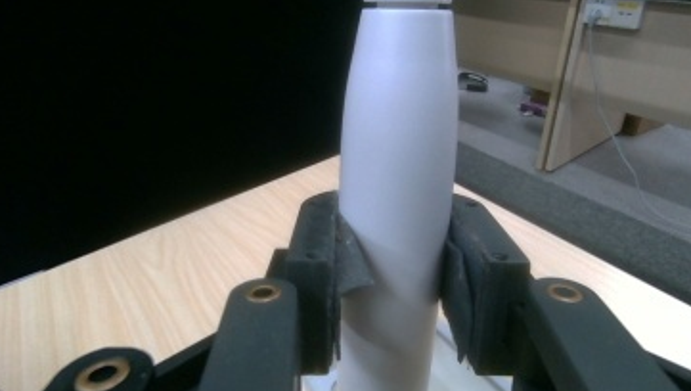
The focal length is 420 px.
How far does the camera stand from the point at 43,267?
483mm

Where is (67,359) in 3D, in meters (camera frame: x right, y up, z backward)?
(-0.236, -0.139, -0.353)

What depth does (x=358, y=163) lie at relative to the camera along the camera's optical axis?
8.6 cm

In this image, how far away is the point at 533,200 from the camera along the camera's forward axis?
5.292ft

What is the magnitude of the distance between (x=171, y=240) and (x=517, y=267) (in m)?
0.465

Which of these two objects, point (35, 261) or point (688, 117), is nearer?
point (35, 261)

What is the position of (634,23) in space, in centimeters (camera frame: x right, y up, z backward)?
(90.2, 53.5, -128.2)

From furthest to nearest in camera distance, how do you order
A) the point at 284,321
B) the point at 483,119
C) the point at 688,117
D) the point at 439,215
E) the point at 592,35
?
1. the point at 483,119
2. the point at 592,35
3. the point at 688,117
4. the point at 439,215
5. the point at 284,321

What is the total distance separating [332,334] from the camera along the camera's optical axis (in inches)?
3.00

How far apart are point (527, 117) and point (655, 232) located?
3.074 feet

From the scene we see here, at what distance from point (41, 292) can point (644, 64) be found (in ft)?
5.351

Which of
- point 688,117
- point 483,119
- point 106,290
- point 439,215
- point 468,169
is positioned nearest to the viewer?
point 439,215

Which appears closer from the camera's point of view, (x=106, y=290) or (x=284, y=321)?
(x=284, y=321)

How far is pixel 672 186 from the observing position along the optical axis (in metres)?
1.602

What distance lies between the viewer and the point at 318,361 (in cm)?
7.6

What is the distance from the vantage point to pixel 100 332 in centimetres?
37.4

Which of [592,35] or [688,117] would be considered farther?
[592,35]

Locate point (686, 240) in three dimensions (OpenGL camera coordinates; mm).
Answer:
(1130, -149, -1357)

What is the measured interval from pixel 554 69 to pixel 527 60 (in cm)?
11.6

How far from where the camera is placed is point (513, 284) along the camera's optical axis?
0.239 ft

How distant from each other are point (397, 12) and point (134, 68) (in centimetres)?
44.9

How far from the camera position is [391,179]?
8.4 cm

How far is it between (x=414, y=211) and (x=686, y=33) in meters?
1.558
